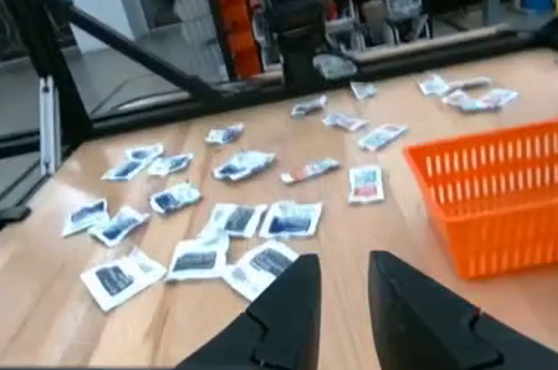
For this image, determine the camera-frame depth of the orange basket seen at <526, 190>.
Roughly 0.377 metres.
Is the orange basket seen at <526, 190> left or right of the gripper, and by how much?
Right by 0.175 metres.
